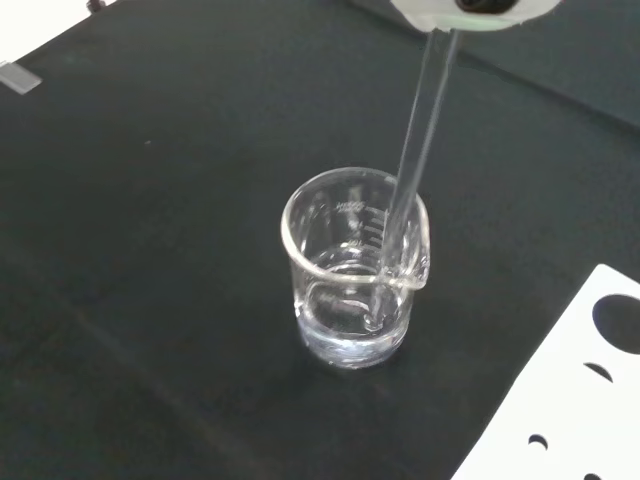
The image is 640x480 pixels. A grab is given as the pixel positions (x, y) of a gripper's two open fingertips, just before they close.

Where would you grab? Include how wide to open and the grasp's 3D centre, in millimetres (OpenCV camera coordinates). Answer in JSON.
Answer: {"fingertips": [[394, 142], [465, 144]], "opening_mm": 27, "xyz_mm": [41, -37, 235]}

